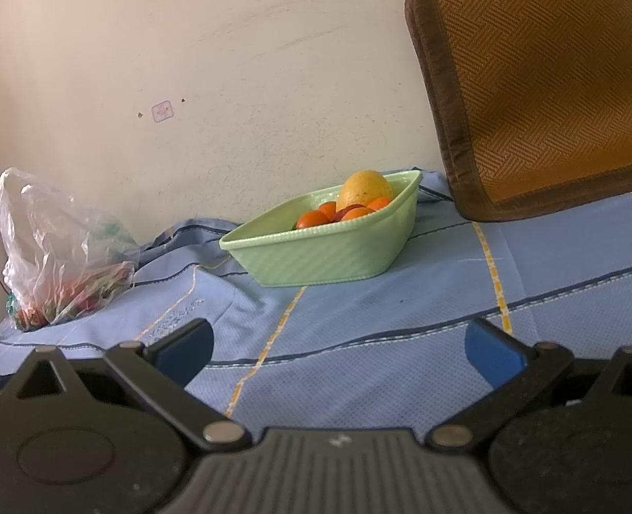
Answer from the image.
Operator: Does the blue checked cloth at (579, 271) appear closer to the camera than the pale green basket at (325, 254) in this picture? Answer in JSON.
Robot: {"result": true}
Operator: Estimate the distance between the camera and the brown woven cushion at (563, 73). Give it in m. Roughly is fine. Answer in JSON.
Robot: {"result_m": 0.35}
Operator: Report the depth value at the yellow mango at (365, 188). Give it in m. Roughly is fine. Answer in JSON.
Robot: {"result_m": 0.38}
Operator: Taking depth into account, what's the distance between the blue checked cloth at (579, 271) and the pale green basket at (325, 254) (m)? Roughly is fine. Answer in JSON.
Robot: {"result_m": 0.19}
Operator: Which is at a greater distance from the camera, the surface at (181, 250) or the surface at (79, 419)? Answer in JSON.
Robot: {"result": "surface at (181, 250)"}
